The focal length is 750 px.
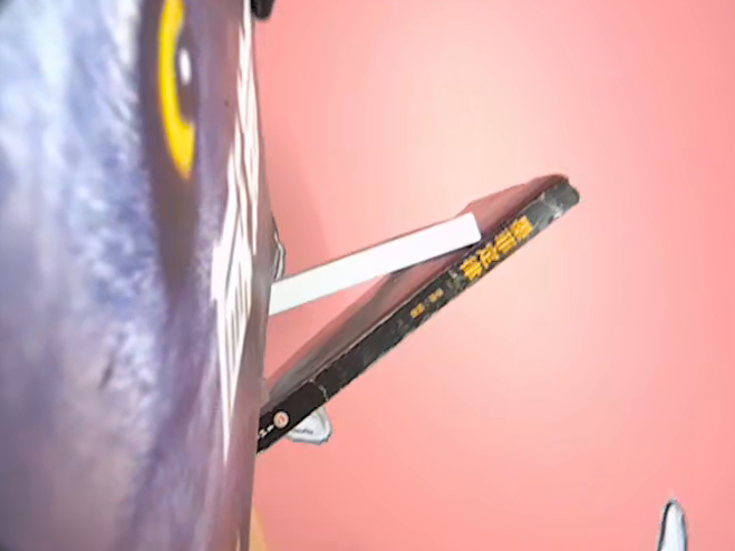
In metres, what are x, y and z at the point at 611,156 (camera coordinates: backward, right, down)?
(-0.691, 0.205, -0.099)

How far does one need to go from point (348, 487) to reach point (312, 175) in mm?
254

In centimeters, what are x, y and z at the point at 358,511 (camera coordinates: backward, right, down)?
(-66.8, -1.4, 19.0)

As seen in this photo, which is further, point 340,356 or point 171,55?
point 340,356

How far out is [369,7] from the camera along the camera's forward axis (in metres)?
0.641

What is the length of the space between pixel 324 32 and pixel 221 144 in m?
0.555

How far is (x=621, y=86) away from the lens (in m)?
0.688

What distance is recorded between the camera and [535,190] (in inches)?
14.50

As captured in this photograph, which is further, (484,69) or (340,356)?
(484,69)

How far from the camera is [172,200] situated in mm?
87

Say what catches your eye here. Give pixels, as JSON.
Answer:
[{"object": "cover", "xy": [8, 296]}]

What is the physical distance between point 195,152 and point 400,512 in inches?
24.29

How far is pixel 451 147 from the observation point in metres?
0.663

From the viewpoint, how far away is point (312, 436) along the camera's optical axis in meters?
0.657

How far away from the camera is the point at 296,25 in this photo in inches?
24.83

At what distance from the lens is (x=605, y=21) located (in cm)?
68.1

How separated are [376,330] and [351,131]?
0.333m
